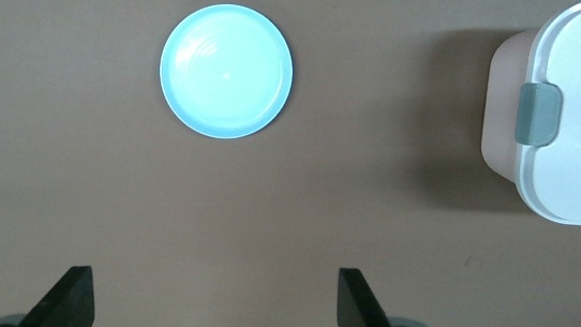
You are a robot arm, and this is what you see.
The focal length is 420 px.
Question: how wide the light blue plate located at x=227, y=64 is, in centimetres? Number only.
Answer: 18.5

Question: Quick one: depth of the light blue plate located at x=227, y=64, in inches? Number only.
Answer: 23.1

